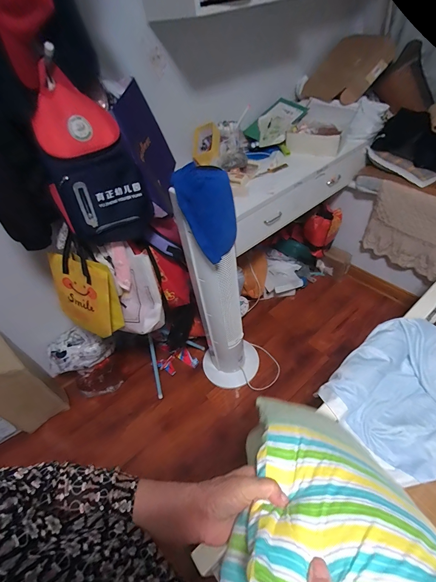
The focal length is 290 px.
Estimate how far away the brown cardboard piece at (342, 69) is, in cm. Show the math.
Edge pixels: (300, 98), (394, 43)
Real size ~ 51.0 cm
Size in pixels = sqrt((394 - 300)**2 + (98 - 43)**2) = 109 px
Depth = focal length * real size / size in pixels = 290 * 51.0 / 109 = 135.7 cm
